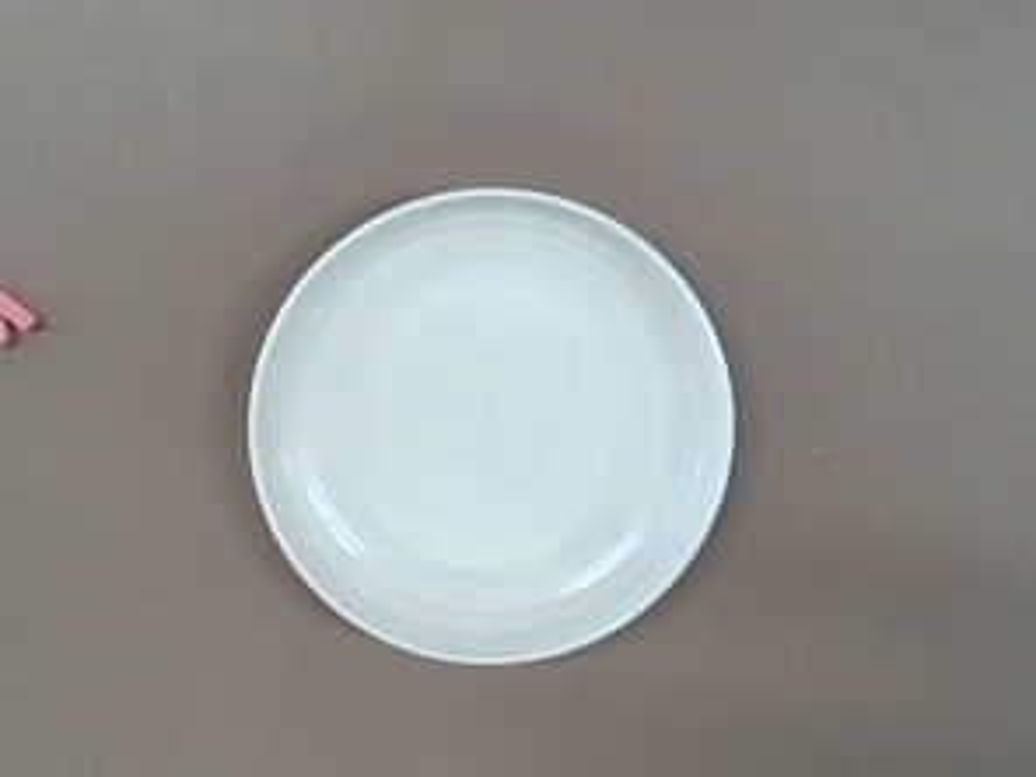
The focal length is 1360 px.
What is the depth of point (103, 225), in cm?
56.2
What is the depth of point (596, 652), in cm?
59.9
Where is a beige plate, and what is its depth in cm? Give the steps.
Pixel: (495, 425)
Opposite edges: (246, 427), (736, 427)
Apparent span = 736 − 246 = 490 px
Real span ≈ 20.0 cm
Depth = focal length × real span ÷ apparent span = 1360 × 20.0 ÷ 490 = 55.5 cm
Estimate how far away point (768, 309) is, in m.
0.566
